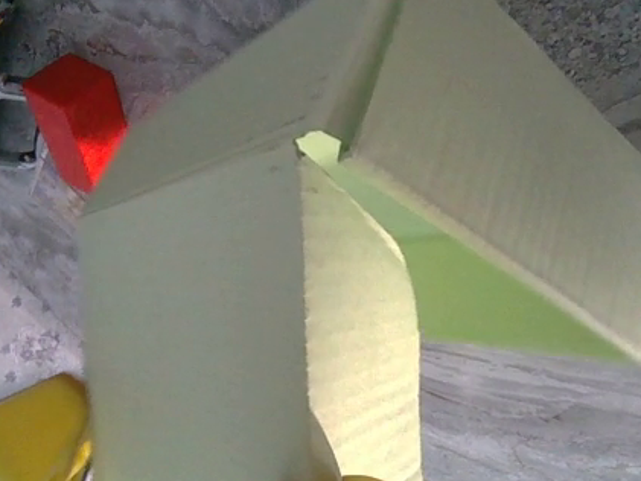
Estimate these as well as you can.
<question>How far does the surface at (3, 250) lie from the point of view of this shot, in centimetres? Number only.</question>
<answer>60.1</answer>
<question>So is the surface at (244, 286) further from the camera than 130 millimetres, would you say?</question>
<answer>No.</answer>
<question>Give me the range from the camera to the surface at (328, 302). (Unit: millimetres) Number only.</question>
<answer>88</answer>
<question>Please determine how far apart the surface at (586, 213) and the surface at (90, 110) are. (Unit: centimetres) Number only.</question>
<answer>22.5</answer>
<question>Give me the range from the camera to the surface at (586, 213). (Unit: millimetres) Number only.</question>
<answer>117</answer>
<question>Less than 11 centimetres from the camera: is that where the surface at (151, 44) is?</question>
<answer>No.</answer>
